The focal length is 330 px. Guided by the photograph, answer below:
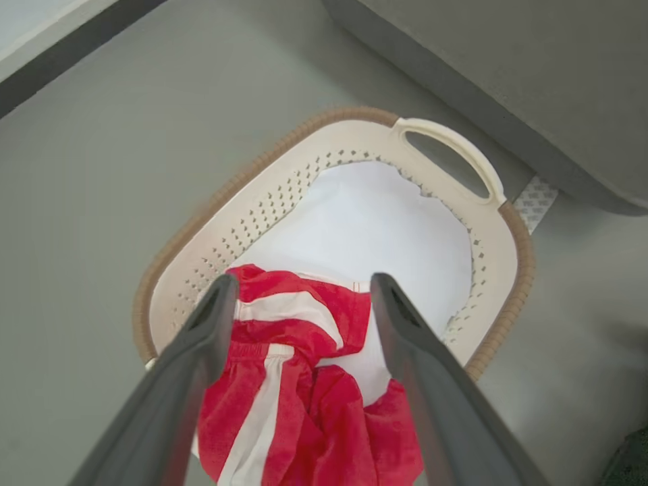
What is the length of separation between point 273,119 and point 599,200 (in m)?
0.42

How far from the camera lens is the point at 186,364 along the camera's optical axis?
0.232 feet

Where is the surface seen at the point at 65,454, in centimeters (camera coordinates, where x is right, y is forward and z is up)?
(-28.4, 31.8, -23.4)

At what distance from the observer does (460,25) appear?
1.132 feet

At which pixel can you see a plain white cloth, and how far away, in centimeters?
(376, 223), 36.8 centimeters

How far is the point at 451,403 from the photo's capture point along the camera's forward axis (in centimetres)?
6.4

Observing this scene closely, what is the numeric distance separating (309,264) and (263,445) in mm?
180

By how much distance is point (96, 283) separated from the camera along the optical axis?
38.0 centimetres

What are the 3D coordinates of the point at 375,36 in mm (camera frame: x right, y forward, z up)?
(66, 438, 268)

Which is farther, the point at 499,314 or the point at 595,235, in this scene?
the point at 595,235

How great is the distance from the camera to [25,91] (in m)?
0.43

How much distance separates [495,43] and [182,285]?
376 millimetres

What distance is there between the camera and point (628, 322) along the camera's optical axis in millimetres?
434

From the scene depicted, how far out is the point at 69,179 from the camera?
1.379ft

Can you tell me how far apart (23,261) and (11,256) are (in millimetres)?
20

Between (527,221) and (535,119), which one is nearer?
(535,119)

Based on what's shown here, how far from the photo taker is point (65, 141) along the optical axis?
0.44 metres

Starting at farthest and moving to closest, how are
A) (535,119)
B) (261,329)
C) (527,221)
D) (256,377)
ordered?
(527,221) > (535,119) > (261,329) > (256,377)
